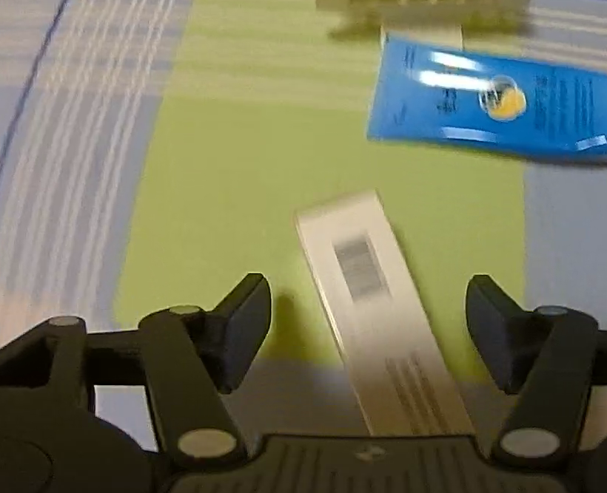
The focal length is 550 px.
For this image, determine the depth of point [275, 337]. In millimeters, please. Answer in JSON.
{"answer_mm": 192}

Next, the distance between point [275, 337] and point [167, 202]. In millimeters, please. Answer in JSON.
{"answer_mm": 66}

For my depth test, please say which of point [368, 208] and point [196, 41] is the farther object. Answer in JSON.
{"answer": "point [196, 41]"}

If I drew a straight line from point [368, 208] to point [388, 314], how long would it be (millimeters)? Answer in JSON.
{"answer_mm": 30}

Estimate the distance from the camera to point [388, 314]. In millimeters, please. Answer in JSON.
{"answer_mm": 150}

How far away does point [84, 292] sit from the point where this was shot (millimeters)? Answer in JSON.
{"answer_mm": 202}

depth of point [167, 202]
In millimeters, please. Answer in JSON.
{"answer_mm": 208}

